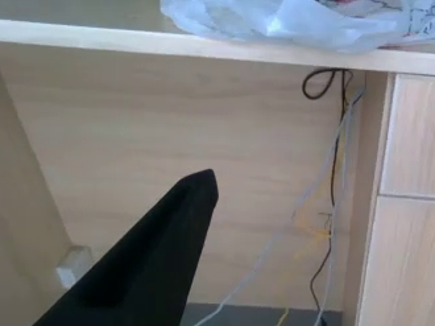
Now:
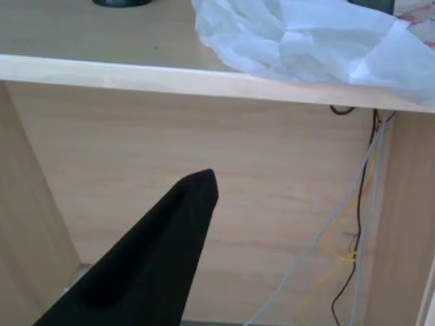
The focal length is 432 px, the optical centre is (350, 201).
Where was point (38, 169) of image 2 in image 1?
[31, 151]
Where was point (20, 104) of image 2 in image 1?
[12, 88]
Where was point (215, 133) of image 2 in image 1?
[195, 117]
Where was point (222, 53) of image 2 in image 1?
[177, 20]
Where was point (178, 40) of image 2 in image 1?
[145, 12]
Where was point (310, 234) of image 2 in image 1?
[287, 214]
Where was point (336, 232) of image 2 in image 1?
[311, 212]
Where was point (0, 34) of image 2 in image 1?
out of view
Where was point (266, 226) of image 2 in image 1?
[246, 206]
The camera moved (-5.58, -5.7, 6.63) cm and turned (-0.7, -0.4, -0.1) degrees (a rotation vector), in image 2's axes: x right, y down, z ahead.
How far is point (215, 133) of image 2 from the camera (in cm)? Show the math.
Same point in image 1: (195, 117)
Lens distortion: small
With the camera's turn undone = (195, 117) rotated by (0.7, 0.4, 0.1) degrees = (198, 111)
Parallax in y = 111 - 133 = -22 px
Pixels from centre = 111 - 201 = -90 px
Depth = (focal length × move down - pixels from centre × move ahead) / parallax = (432 × (-5.7) - (-90) × 6.63) / (-22) = (-2462.4 - (-596.7)) / (-22) = -1865.7 / (-22) = 84.8 cm
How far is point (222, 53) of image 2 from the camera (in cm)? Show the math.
Same point in image 1: (177, 20)
Lens distortion: small
With the camera's turn undone = (177, 20) rotated by (0.7, 0.4, 0.1) degrees = (180, 14)
Parallax in x = 180 - 222 = -42 px
Pixels from centre = 180 - 350 = -170 px
Depth = (focal length × move right - pixels from centre × move ahead) / parallax = (432 × (-5.58) - (-170) × 6.63) / (-42) = (-2410.56 - (-1127.1)) / (-42) = -1283.46 / (-42) = 30.6 cm
